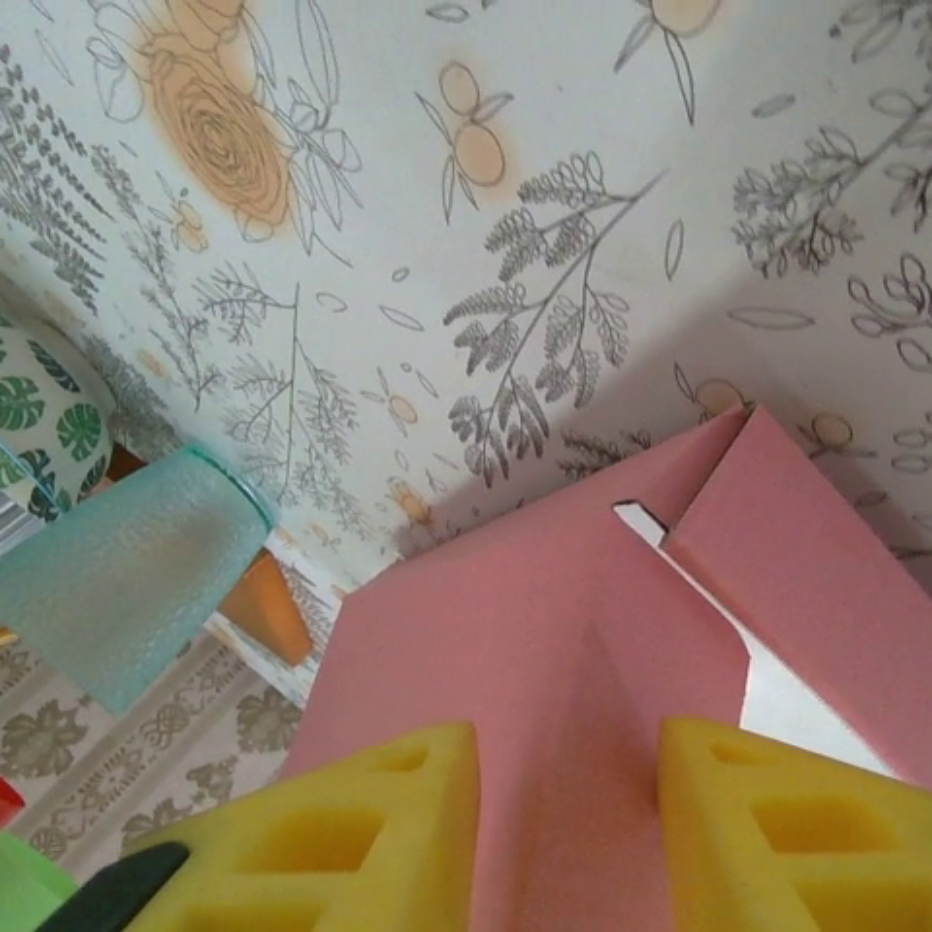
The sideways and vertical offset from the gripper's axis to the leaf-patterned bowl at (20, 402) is 0.215 m left and 0.032 m down.
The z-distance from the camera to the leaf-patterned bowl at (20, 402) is 0.300 m.
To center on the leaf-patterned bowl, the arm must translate left.
